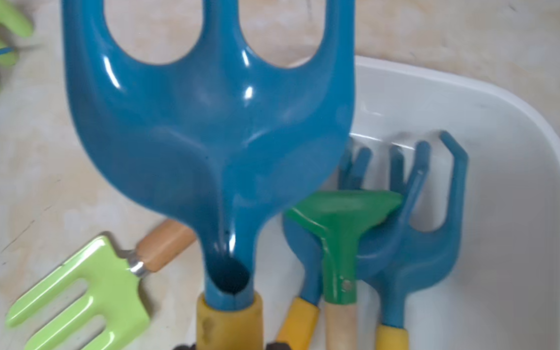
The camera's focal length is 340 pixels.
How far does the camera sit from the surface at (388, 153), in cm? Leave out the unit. 24.9
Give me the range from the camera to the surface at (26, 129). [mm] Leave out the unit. 246
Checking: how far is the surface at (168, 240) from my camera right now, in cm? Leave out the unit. 21.1
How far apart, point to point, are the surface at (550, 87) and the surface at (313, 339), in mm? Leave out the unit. 243
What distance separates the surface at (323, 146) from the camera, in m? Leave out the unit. 0.095
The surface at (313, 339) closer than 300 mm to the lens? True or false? true
